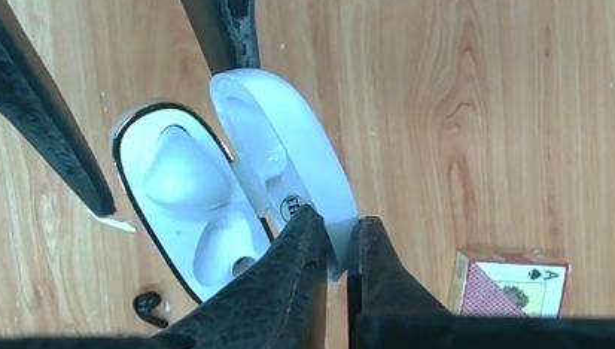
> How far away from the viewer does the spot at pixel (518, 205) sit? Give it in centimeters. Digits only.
49.8
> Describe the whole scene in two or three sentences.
A white, oval case with a dark rim lies open on a wood-grain surface, with dark gripper fingers around it and touching its lid. A small black earbud lies near the case at the lower left. At the lower right is a small box with an ace of spades and a red pattern on it.
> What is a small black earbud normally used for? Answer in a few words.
Listening to audio
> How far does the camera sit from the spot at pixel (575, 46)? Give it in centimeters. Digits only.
48.3
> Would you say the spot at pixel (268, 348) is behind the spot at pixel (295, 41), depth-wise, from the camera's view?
no
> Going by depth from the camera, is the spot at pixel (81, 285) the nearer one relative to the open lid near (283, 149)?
no
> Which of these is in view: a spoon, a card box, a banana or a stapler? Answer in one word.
Box
